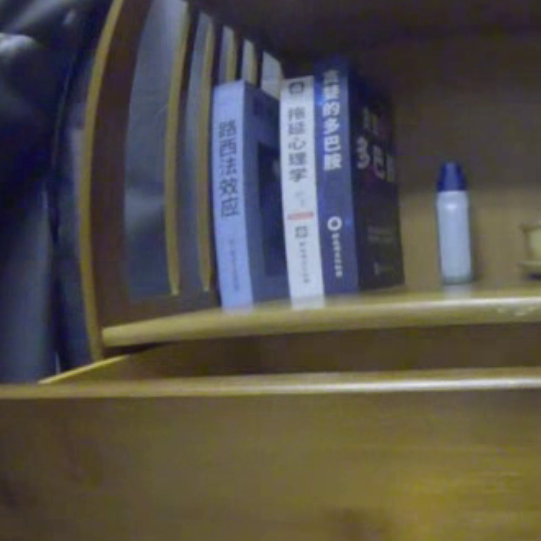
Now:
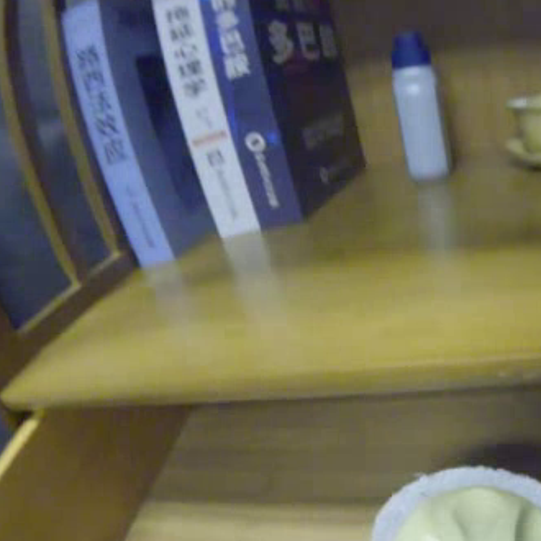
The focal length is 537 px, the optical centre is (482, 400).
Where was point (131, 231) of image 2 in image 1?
[224, 275]
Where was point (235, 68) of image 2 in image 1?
[330, 163]
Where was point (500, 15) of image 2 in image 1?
[519, 163]
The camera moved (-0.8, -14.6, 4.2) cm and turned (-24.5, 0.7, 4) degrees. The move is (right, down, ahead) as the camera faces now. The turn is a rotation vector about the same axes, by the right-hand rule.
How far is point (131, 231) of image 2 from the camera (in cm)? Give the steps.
Match in image 1: (224, 275)
Lens distortion: too large to triangulate
Depth by eye ≈ 29.3 cm
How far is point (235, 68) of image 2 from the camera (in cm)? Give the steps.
Match in image 1: (330, 163)
Lens distortion: too large to triangulate
Depth by eye ≈ 24.0 cm
